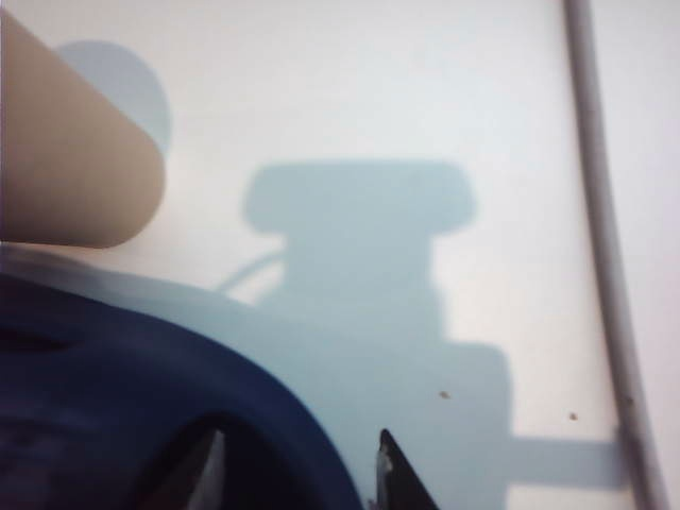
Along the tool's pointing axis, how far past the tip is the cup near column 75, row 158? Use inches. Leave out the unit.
2.3
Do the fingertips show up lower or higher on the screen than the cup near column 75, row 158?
Lower.
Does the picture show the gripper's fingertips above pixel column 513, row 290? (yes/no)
No.
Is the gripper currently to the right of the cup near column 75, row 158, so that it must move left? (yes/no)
Yes.
